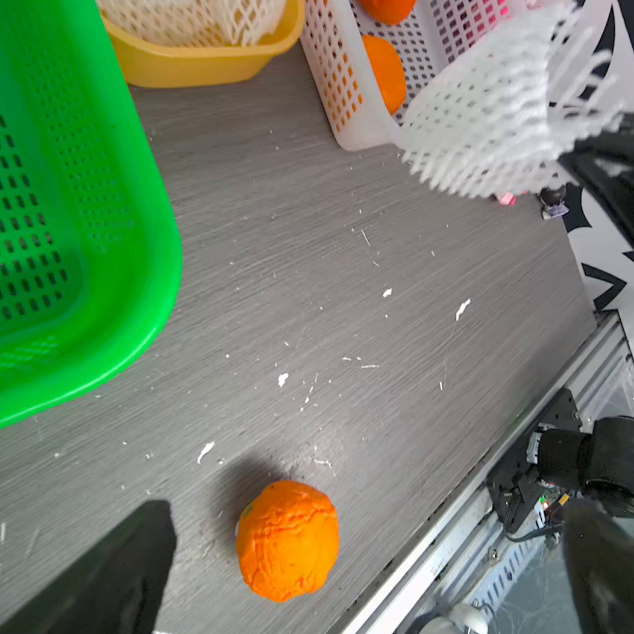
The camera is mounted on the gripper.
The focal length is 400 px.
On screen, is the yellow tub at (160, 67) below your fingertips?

No.

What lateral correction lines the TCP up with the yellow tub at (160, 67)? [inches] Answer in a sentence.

The arm's lateral step to align the jaws with the yellow tub is 5.2 in left.

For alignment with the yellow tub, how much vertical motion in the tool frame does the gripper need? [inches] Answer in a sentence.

To bring the jaws onto the yellow tub vertically in the wrist view, the gripper should travel 3.7 in up.

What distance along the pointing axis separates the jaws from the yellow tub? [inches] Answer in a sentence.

Along where the gripper points, the separation between its tips and the yellow tub is 9.7 in.

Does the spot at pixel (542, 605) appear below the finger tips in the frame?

Yes.

